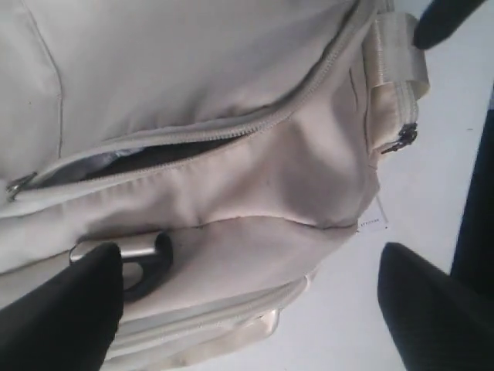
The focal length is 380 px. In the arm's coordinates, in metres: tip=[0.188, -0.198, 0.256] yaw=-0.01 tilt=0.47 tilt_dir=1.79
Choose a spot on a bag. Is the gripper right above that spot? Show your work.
Bag: at (217, 131)
Where the gripper would land: (264, 247)
Error right in the picture ≈ -0.019 m
Error up in the picture ≈ 0.053 m
Picture right, in the arm's axes = (cos(yaw), sin(yaw)) = (cos(-0.01), sin(-0.01)) = (1.000, -0.010)
Picture up, in the arm's axes = (-sin(yaw), cos(yaw)) = (0.010, 1.000)
Move = error right * picture right + error up * picture up = -0.019 * (1.000, -0.010) + 0.053 * (0.010, 1.000) = (-0.018, 0.053) m
Target = tip + move = (0.188, -0.198) + (-0.018, 0.053) = (0.170, -0.145) m
Distance to move = sqrt((-0.018)^2 + 0.053^2) = 0.056 m
Lined up (within 0.02 m)? 0.056 >= 0.02, so no
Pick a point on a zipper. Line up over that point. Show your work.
Zipper: at (60, 193)
Where the gripper would land: (264, 247)
Error right in the picture ≈ -0.092 m
Error up in the picture ≈ 0.026 m
Picture right, in the arm's axes = (cos(yaw), sin(yaw)) = (cos(-0.01), sin(-0.01)) = (1.000, -0.010)
Picture up, in the arm's axes = (-sin(yaw), cos(yaw)) = (0.010, 1.000)
Move = error right * picture right + error up * picture up = -0.092 * (1.000, -0.010) + 0.026 * (0.010, 1.000) = (-0.092, 0.027) m
Target = tip + move = (0.188, -0.198) + (-0.092, 0.027) = (0.096, -0.171) m
Distance to move = sqrt((-0.092)^2 + 0.027^2) = 0.096 m
Lined up before moving (within 0.02 m)? 0.096 >= 0.02, so no
